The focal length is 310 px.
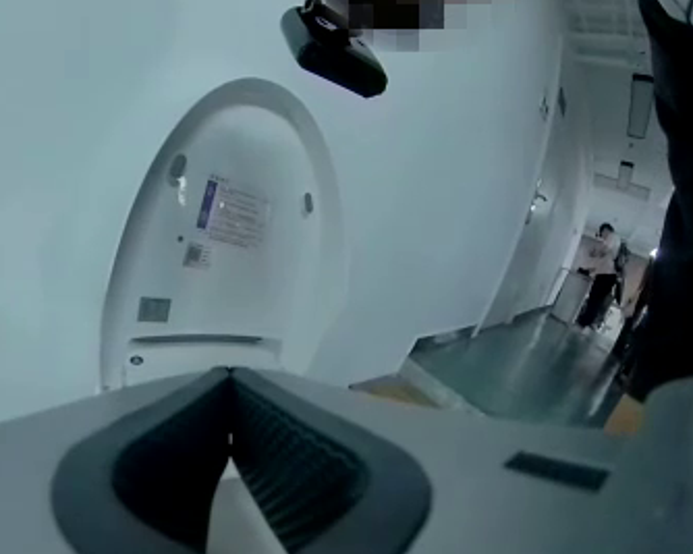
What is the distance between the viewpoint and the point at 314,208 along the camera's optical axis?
594mm

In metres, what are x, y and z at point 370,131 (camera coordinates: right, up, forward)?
(0.074, 0.345, 0.733)

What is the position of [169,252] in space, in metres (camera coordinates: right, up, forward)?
(-0.258, 0.030, 0.411)

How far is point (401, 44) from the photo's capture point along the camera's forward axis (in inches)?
27.67

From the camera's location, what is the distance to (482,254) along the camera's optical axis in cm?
169.5

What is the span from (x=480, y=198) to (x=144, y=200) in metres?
1.38

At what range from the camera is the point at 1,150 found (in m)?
0.23

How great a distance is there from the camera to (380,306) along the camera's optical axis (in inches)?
44.01

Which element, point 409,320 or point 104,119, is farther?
point 409,320

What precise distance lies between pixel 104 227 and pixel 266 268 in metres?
0.30

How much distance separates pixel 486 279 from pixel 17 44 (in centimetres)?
217.5

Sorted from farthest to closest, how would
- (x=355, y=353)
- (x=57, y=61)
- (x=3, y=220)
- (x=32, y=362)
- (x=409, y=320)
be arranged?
1. (x=409, y=320)
2. (x=355, y=353)
3. (x=32, y=362)
4. (x=3, y=220)
5. (x=57, y=61)

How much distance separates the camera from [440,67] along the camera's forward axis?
86.1 cm

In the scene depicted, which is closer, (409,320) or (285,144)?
(285,144)

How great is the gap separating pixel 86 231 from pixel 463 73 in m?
1.19

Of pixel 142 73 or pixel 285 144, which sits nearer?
pixel 142 73

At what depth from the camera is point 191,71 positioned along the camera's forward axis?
385 mm

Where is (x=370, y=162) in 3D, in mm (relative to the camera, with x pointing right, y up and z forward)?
(70, 280, 777)

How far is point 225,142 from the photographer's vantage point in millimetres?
429

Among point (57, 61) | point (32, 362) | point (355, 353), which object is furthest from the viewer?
point (355, 353)

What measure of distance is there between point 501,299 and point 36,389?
2.70 m

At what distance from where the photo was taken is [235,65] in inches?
17.05

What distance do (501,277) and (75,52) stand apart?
2.42 m
